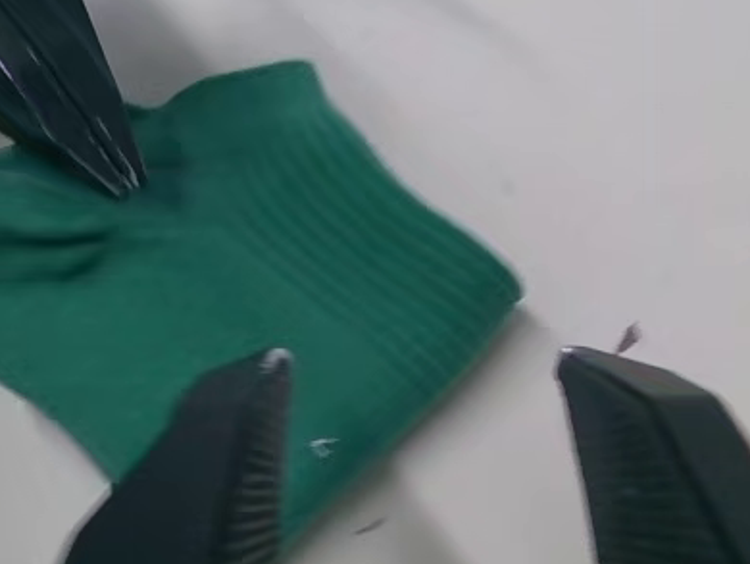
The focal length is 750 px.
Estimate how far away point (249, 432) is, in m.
0.073
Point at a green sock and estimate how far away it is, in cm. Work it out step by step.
Location: (270, 237)
Opposite edges: (56, 419), (352, 131)
Size in pixels = √((352 − 56)² + (419 − 131)²) = 413 px
Physical size ≈ 8.8 cm
Distance from the camera = focal length × physical size ÷ size in pixels = 750 × 8.8 ÷ 413 = 16.0 cm
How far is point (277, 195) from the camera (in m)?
0.164
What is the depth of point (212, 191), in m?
0.171
